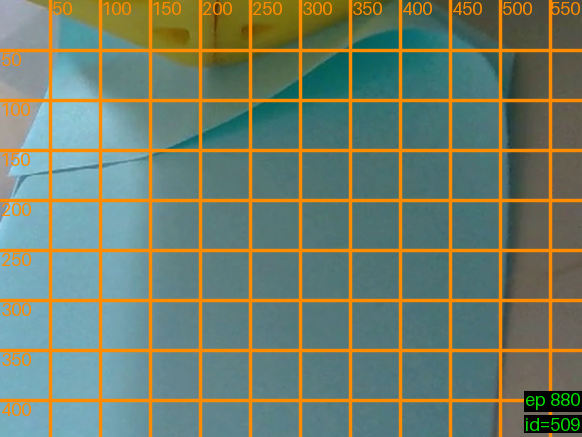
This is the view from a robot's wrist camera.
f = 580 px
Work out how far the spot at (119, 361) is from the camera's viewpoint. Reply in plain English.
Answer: The depth is 7.7 cm.
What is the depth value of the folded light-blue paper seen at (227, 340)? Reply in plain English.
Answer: I'd say 6.8 cm.
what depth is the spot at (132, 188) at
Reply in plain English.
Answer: Around 9.2 cm.
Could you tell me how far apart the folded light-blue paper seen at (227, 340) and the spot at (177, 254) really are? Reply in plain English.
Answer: Estimated: 1.7 cm.
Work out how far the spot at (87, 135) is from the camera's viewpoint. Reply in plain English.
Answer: Around 10.7 cm.
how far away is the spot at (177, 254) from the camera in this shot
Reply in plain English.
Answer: About 8.0 cm from the camera.
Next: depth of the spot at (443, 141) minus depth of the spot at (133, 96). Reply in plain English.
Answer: Depth difference is -4.0 cm.
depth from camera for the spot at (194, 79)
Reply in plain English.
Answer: I'd estimate 9.4 cm.
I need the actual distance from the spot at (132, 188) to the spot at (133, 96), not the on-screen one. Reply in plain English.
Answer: Close to 2.0 cm.
